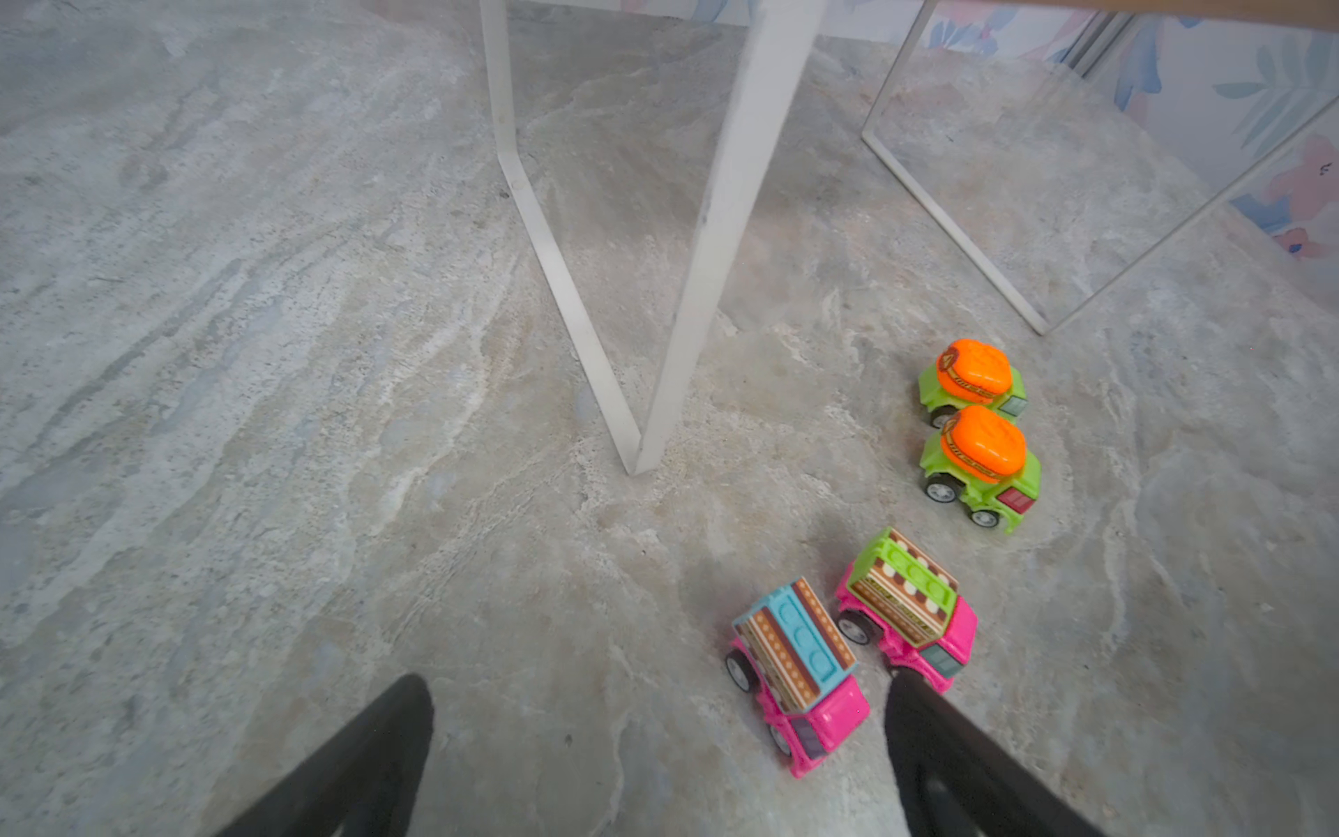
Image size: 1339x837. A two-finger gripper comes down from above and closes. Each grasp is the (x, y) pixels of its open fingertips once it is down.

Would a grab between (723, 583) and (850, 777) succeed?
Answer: Yes

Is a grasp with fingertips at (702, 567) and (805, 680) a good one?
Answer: No

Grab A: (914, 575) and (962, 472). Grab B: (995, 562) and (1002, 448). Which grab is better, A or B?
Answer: B

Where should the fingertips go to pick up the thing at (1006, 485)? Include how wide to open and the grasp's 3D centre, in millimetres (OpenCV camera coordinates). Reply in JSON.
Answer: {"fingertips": [[901, 457], [1029, 513]], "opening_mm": 64, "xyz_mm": [142, 25, 217]}

